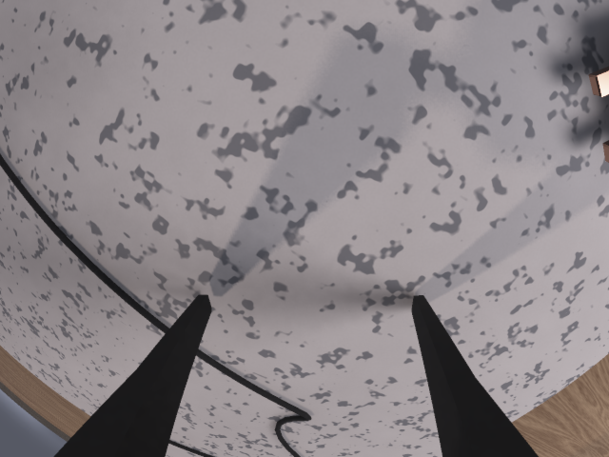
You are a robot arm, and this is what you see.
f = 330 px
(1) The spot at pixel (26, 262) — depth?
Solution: roughly 130 mm
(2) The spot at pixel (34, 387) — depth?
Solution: roughly 227 mm
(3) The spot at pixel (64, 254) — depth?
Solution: roughly 122 mm
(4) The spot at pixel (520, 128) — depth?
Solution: roughly 77 mm
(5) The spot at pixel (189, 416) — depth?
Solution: roughly 173 mm
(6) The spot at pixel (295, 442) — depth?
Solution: roughly 173 mm
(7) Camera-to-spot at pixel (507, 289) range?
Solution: roughly 103 mm
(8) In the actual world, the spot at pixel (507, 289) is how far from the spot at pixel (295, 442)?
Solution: roughly 153 mm
